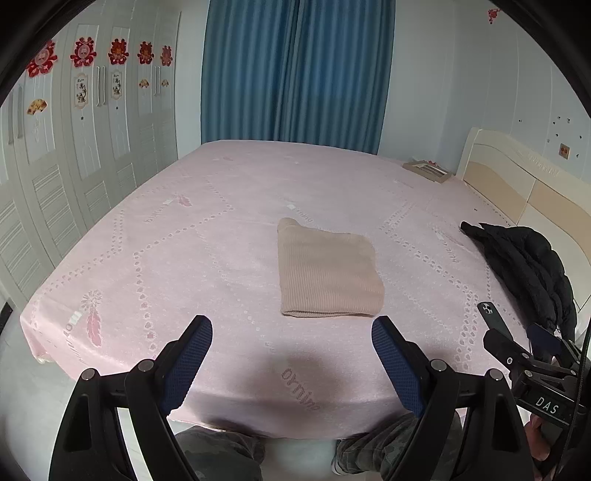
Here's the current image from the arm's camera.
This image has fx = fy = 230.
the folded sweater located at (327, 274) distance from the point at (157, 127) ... 235 centimeters
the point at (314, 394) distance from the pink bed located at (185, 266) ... 38 centimeters
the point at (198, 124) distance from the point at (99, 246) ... 218 centimeters
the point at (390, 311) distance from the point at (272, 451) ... 58 centimeters
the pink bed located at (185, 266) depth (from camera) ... 48 centimeters
